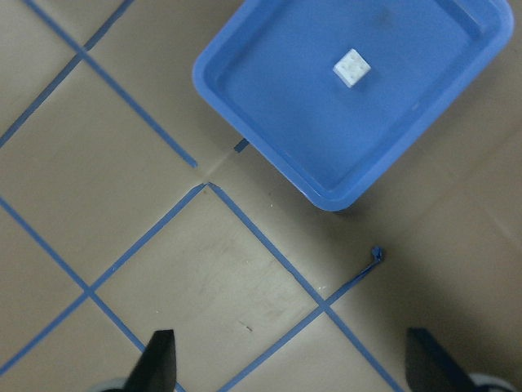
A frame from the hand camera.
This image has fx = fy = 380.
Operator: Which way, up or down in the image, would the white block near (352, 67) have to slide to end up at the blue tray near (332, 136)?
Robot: Down.
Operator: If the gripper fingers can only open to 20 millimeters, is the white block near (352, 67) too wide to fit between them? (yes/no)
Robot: Yes.
